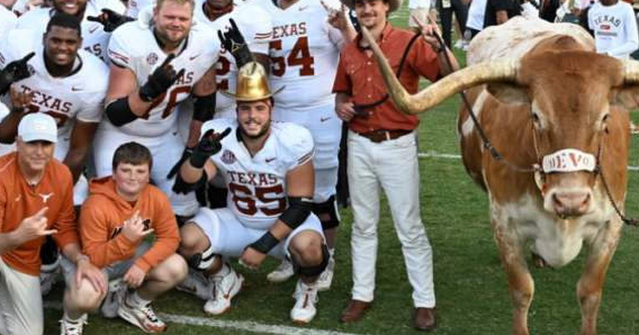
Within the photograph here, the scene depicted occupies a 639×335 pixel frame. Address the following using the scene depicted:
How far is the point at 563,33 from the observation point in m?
6.60

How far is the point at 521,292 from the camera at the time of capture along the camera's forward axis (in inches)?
213

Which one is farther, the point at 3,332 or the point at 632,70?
the point at 3,332

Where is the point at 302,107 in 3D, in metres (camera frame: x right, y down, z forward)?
(-0.12, -0.41, 6.74)

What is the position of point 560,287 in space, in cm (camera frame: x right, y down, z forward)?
(161, 80, 664)

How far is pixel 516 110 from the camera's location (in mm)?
5413

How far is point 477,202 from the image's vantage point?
28.0ft

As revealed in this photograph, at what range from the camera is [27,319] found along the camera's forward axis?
219 inches

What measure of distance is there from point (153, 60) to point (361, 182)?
1.51 meters

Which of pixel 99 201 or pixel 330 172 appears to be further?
pixel 330 172

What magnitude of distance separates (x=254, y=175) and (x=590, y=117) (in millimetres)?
2214

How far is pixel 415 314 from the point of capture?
20.0ft

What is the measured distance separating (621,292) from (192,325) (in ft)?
9.27

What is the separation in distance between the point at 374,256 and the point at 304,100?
126cm

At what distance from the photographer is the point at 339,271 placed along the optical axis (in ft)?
22.9

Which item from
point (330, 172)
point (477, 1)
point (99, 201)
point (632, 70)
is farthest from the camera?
point (477, 1)

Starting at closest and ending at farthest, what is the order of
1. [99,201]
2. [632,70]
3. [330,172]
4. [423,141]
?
[632,70] < [99,201] < [330,172] < [423,141]

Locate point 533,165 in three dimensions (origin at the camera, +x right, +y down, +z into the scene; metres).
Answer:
(1.06, -0.01, 4.91)

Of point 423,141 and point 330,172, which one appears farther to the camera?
point 423,141

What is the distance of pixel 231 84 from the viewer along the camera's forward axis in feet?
22.5

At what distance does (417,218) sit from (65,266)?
2159mm

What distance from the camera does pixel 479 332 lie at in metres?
5.92

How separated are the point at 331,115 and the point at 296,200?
3.05 feet
